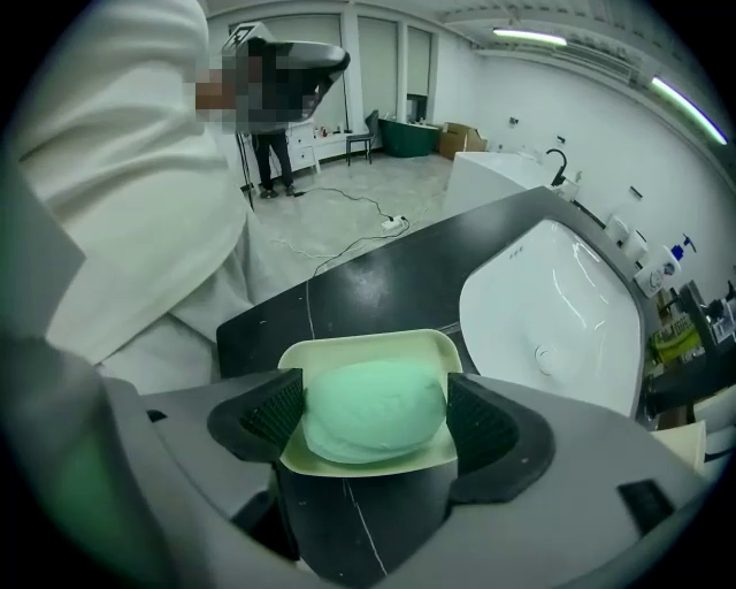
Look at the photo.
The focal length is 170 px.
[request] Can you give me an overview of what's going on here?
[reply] A gripper is closed around or poised at a pale green bar of soap in a cream dish, on a black counter beside a white sink. Someone in light-coloured clothing is close by on the left, and another person stands further back with their face blurred out. The room behind has pale walls, ceiling strip lights, a chair, cardboard boxes and a cable running across the floor.
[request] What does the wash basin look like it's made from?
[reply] Glossy white ceramic
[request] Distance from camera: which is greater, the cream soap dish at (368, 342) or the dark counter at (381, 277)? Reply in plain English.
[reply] I'd go with the dark counter.
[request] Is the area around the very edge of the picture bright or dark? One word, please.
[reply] Dark
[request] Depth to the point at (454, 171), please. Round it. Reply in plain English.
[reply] It's about 1.2 metres away.
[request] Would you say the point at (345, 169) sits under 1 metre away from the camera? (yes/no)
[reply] No.
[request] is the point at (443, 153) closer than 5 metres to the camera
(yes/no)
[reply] Yes.
